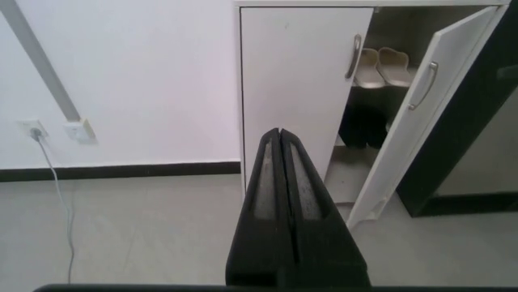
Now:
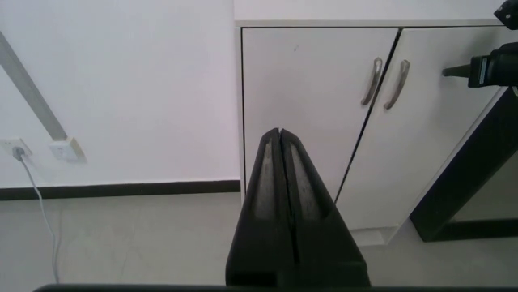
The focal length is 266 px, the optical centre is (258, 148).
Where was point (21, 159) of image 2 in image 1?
[38, 140]
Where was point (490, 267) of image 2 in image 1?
[472, 239]
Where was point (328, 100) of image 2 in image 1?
[315, 74]
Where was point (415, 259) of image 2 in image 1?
[403, 233]
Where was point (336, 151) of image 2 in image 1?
[325, 122]
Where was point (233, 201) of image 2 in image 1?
[234, 183]
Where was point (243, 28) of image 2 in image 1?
[241, 8]
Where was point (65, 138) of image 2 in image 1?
[78, 119]
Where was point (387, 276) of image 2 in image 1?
[376, 247]
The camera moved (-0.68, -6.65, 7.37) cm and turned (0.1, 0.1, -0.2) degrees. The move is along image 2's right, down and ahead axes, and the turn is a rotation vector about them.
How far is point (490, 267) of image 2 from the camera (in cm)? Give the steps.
Same point in image 1: (472, 239)
Lens distortion: small
Corrected for the turn = (472, 239) rotated by (-0.1, -0.1, 0.2) degrees = (471, 240)
Parallax in y = 240 - 267 = -27 px
Pixels from centre = 240 - 148 = 92 px
Depth = (focal length * move down - pixels from centre * move ahead) / parallax = (266 * (-6.65) - 92 * 7.37) / (-27) = (-1768.9 - 678.04) / (-27) = -2446.94 / (-27) = 90.6 cm
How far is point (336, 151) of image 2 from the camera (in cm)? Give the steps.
Same point in image 1: (325, 122)
Lens distortion: small
Corrected for the turn = (325, 122) rotated by (-0.1, -0.1, 0.2) degrees = (325, 123)
Parallax in y = 123 - 151 = -28 px
Pixels from centre = 123 - 148 = -25 px
Depth = (focal length * move down - pixels from centre * move ahead) / parallax = (266 * (-6.65) - (-25) * 7.37) / (-28) = (-1768.9 - (-184.25)) / (-28) = -1584.65 / (-28) = 56.6 cm
